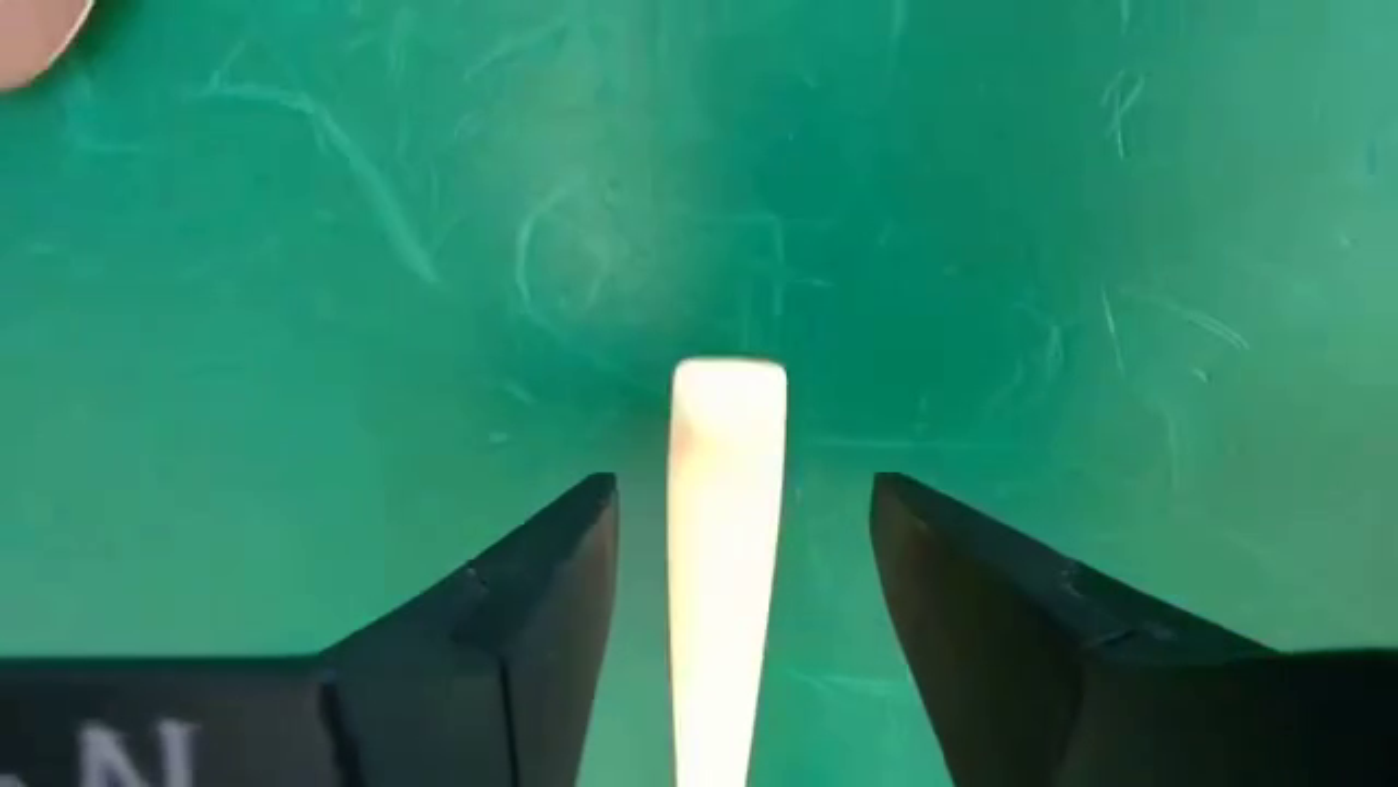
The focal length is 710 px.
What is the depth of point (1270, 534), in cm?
12.9
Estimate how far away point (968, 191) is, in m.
0.118
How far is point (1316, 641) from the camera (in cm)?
13.3
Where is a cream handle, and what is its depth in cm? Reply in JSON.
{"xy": [726, 514], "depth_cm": 12.5}
